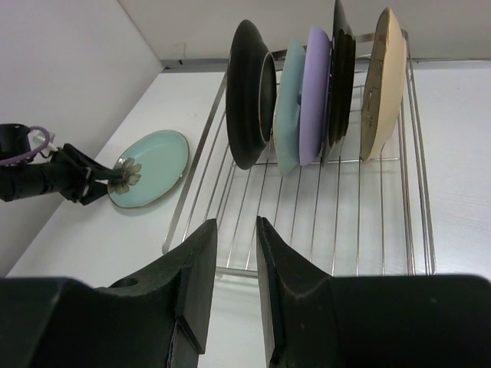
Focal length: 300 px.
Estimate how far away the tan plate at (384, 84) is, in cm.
34.2
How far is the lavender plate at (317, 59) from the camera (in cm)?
38.8
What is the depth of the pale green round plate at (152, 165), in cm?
63.5
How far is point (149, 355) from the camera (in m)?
0.06
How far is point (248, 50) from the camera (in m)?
0.39
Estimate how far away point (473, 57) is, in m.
0.54
